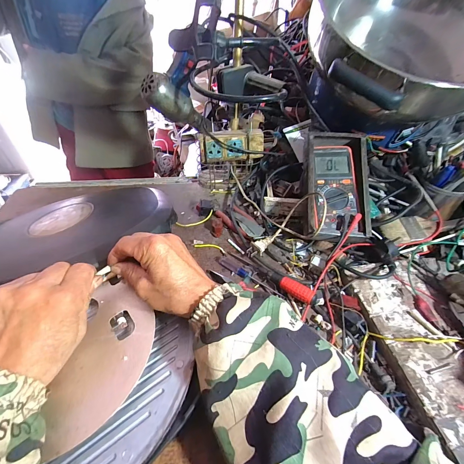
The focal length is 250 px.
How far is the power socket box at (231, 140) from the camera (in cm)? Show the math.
Edges: (199, 148), (264, 142)
Real size ~ 13.7 cm
Size in pixels = sqrt((264 - 199)**2 + (148 - 142)**2) = 65 px
Depth = focal length * real size / size in pixels = 250 * 13.7 / 65 = 52.7 cm
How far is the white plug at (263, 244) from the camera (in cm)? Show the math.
Edges: (246, 251), (278, 235)
Real size ~ 6.8 cm
Size in pixels = sqrt((278 - 246)**2 + (251 - 235)**2) = 36 px
Depth = focal length * real size / size in pixels = 250 * 6.8 / 36 = 47.2 cm
